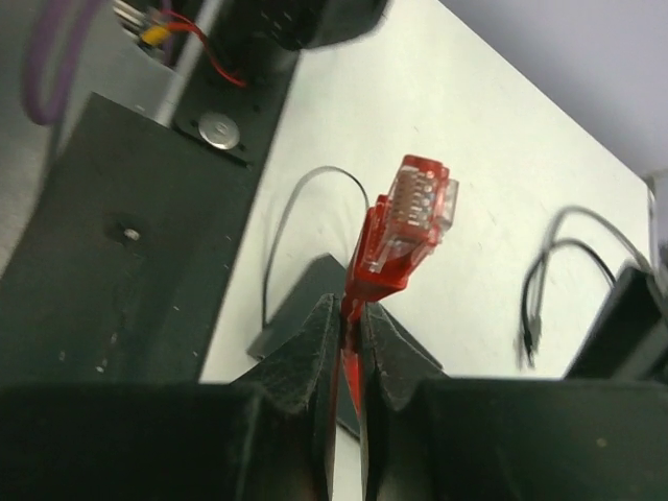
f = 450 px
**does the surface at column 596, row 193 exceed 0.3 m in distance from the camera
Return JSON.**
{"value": true}

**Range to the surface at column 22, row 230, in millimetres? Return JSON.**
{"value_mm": 285}

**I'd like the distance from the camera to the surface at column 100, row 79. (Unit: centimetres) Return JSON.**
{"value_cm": 32.6}

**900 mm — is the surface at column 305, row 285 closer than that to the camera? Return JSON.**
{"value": true}

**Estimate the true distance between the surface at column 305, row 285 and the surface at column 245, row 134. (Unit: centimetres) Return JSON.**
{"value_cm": 13.4}

